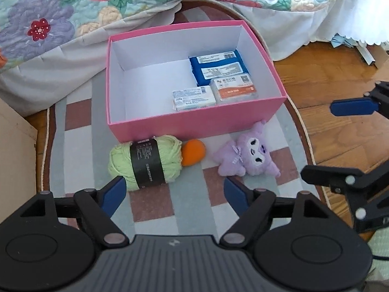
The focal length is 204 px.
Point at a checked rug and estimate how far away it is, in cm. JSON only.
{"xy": [190, 208], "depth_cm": 32.5}
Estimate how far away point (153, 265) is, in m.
0.048
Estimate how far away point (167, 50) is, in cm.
42.0
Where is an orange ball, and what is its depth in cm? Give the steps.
Pixel: (193, 152)
Opposite edges: (193, 139), (194, 165)
Size in the image = √((194 - 193)² + (165 - 139)²) = 26 px
Actual size ≈ 4.3 cm
Depth = focal length × actual size / size in the image = 204 × 4.3 / 26 = 33.7 cm
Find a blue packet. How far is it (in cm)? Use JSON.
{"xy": [218, 68], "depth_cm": 42.3}
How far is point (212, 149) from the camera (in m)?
0.370
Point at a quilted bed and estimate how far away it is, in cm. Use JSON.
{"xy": [34, 19], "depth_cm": 26.9}
